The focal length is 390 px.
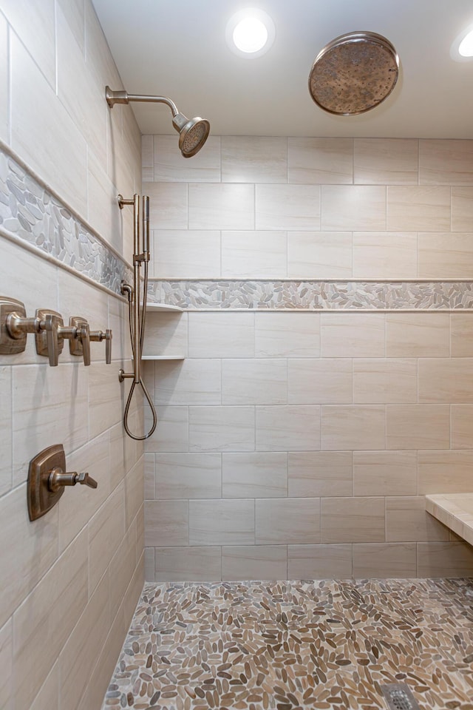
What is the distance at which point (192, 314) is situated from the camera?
6.81 ft

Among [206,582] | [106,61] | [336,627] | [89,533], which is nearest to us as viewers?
[89,533]

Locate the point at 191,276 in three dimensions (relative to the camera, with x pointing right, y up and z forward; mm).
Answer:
(-239, 420, 2078)

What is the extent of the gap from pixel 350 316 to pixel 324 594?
4.71ft

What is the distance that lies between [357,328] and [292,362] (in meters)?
0.40

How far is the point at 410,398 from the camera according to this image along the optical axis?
7.00 ft

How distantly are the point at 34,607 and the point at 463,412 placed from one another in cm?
214

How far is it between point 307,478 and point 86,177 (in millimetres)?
1737

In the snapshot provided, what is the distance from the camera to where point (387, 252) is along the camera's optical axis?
2.13m

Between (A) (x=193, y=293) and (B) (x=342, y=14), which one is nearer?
(B) (x=342, y=14)

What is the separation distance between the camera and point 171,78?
168cm

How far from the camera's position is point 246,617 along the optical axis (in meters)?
1.79

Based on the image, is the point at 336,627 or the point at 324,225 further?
the point at 324,225

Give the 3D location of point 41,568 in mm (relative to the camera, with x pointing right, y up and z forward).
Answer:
(-449, -491, 897)

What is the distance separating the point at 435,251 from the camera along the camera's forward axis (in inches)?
84.3

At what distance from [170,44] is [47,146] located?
890 millimetres

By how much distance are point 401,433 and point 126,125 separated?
205 centimetres

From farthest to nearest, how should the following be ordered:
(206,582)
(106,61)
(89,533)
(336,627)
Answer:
(206,582), (336,627), (106,61), (89,533)

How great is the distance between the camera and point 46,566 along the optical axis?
0.92m

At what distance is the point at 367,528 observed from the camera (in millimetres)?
2117

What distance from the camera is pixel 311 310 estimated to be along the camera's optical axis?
2100 millimetres

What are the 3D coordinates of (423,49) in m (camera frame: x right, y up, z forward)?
(0.73, 1.19, 1.51)
